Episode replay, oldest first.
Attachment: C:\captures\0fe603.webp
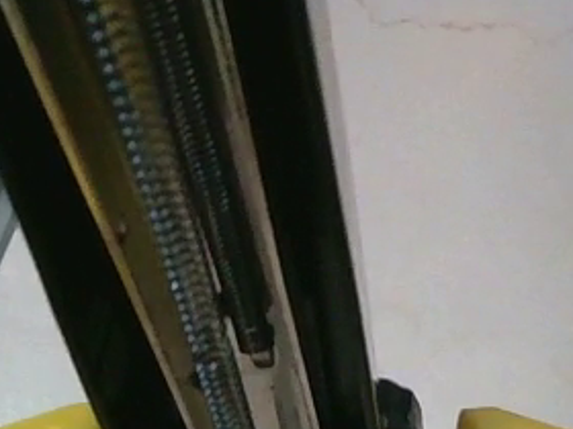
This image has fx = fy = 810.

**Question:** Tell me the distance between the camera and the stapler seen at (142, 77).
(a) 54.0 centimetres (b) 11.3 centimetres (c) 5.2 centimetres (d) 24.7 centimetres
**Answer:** c

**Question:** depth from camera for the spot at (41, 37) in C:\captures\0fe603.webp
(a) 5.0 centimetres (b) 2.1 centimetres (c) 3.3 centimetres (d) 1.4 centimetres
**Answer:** a

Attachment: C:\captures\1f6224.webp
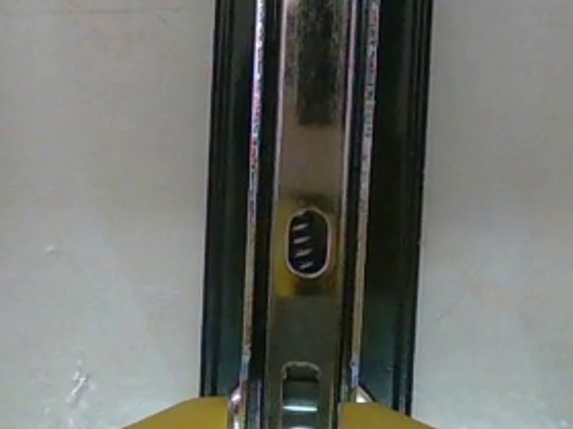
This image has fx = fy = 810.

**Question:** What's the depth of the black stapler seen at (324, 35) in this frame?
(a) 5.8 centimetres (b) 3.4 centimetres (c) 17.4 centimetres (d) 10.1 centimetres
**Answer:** d

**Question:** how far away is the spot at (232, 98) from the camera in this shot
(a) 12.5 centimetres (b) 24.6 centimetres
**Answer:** a

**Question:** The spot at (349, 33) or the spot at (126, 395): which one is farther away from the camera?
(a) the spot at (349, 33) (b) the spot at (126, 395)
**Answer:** b

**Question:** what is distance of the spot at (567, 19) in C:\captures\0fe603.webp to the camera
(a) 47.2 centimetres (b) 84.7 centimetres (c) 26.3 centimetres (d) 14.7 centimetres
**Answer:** a

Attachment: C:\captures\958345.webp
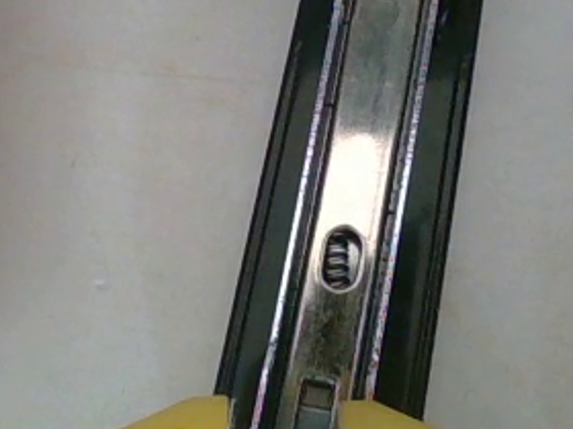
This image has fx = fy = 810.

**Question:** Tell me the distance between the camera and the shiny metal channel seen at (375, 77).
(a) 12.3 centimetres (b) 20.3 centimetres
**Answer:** a

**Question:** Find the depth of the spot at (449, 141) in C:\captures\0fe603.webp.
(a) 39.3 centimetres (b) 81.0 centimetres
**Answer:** a

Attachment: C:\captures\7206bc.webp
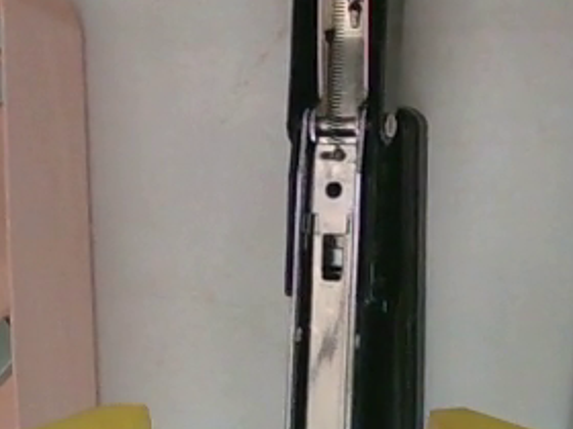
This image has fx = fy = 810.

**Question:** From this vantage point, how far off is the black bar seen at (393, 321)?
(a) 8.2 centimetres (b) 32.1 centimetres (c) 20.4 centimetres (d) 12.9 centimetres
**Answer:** c

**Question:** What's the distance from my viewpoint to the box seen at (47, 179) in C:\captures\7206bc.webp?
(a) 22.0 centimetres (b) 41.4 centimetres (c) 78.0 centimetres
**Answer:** a

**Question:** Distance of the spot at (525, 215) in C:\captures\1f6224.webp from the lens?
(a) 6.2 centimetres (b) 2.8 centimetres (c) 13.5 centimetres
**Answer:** c

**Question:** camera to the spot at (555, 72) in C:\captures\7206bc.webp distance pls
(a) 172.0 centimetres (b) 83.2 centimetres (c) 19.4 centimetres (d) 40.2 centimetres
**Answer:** c

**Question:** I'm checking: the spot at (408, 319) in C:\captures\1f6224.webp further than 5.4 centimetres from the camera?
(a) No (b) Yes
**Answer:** b

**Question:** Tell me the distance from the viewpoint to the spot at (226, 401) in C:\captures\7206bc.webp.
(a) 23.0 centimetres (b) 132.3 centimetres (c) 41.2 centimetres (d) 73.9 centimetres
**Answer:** a

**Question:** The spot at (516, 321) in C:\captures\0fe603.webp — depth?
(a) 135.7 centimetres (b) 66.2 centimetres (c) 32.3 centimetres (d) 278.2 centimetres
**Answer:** c

